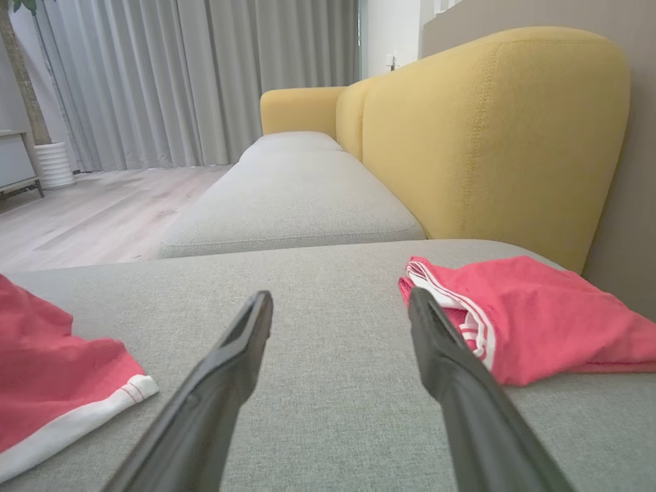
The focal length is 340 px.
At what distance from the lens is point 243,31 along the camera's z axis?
327.0 centimetres

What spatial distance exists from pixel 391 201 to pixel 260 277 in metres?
0.501

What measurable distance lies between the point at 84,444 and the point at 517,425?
0.253 metres

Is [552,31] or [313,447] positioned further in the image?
[552,31]

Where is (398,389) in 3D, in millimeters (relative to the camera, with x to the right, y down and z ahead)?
(51, 103, 233)

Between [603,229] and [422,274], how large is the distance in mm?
541

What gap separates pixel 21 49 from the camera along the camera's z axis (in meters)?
2.850

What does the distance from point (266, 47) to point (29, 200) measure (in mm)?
2396

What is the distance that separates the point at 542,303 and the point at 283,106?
9.035 feet

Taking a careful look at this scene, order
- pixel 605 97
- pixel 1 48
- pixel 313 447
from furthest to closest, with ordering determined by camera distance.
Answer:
pixel 1 48 > pixel 605 97 > pixel 313 447

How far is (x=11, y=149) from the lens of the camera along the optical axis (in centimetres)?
236.7

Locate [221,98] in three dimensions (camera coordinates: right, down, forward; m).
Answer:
(-1.050, -1.452, 3.450)

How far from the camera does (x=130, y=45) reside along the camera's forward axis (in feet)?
10.529

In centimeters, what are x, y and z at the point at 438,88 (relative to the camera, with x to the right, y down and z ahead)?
(22.2, -31.6, 69.4)

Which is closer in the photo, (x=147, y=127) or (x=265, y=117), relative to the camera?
(x=265, y=117)

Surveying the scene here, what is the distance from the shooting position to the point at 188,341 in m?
0.286

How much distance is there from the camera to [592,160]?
575 mm

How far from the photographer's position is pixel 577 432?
198 millimetres

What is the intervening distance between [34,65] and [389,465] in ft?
13.672

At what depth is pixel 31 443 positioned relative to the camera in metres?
0.194

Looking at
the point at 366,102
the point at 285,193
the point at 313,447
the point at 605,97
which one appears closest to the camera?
the point at 313,447

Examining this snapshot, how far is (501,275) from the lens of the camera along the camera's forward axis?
0.331 metres
